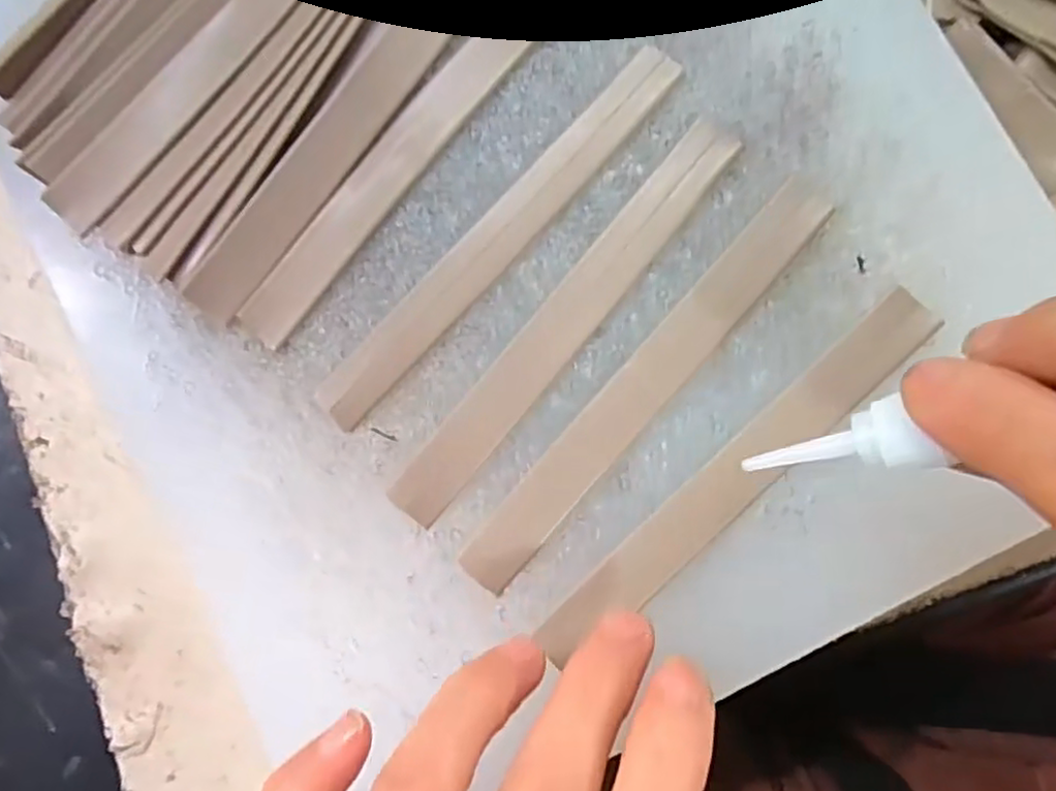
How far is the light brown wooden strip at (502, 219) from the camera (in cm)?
18.9
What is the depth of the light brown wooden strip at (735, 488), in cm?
18.2
